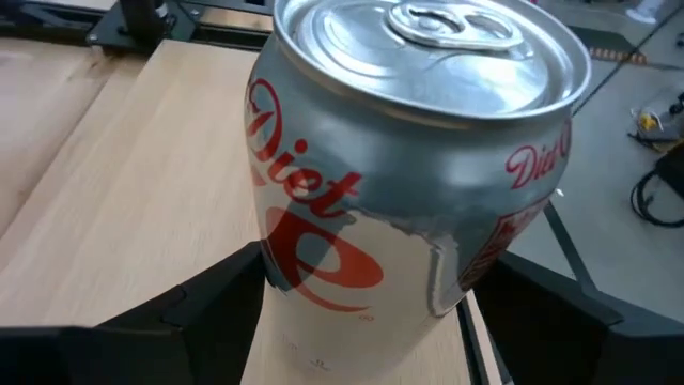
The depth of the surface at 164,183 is eighteen centimetres.
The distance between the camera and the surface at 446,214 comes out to six centimetres.
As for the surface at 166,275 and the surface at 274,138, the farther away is the surface at 166,275.
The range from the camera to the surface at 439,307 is nine centimetres.
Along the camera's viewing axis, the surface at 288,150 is seven centimetres out.
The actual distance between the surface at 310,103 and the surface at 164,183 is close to fifteen centimetres.
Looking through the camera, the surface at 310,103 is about six centimetres away.
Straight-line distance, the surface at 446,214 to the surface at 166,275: fourteen centimetres.
